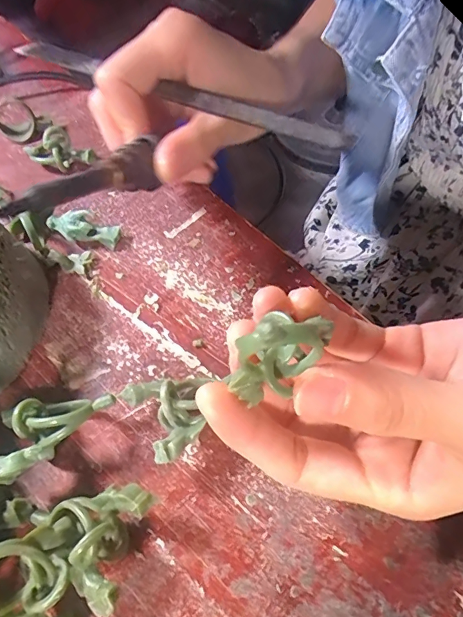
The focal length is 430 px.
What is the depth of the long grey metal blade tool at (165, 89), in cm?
20.6
